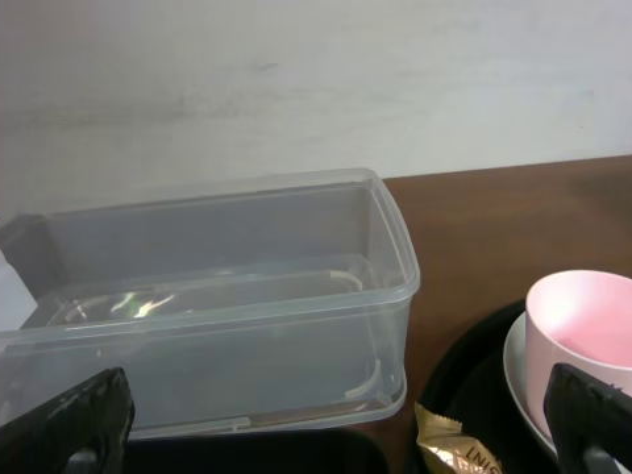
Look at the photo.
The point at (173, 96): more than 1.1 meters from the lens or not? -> No.
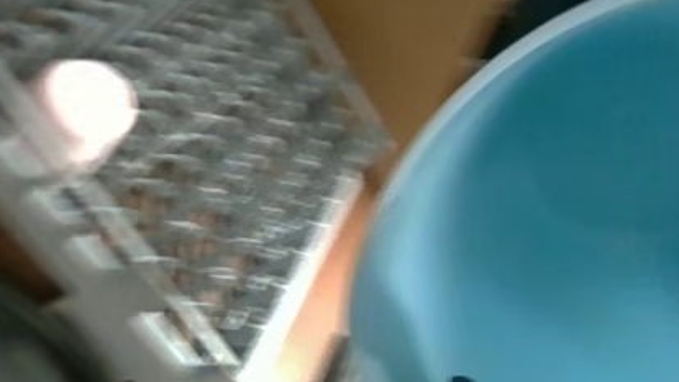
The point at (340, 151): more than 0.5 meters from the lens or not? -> Yes.
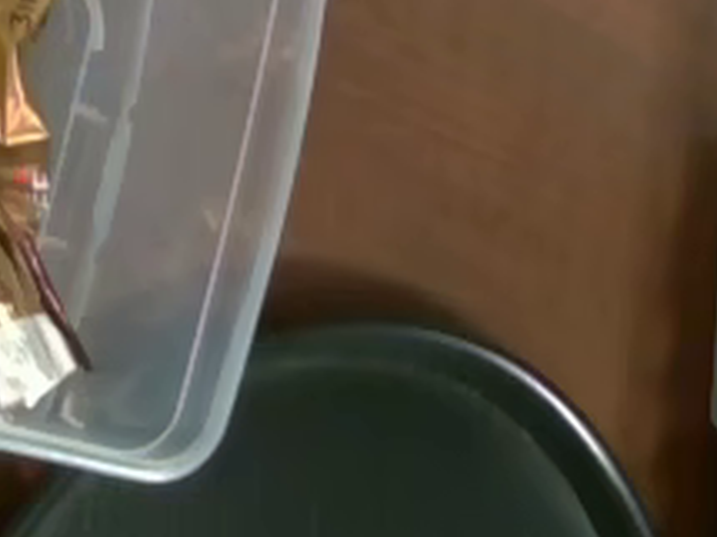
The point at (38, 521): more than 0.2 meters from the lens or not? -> Yes.
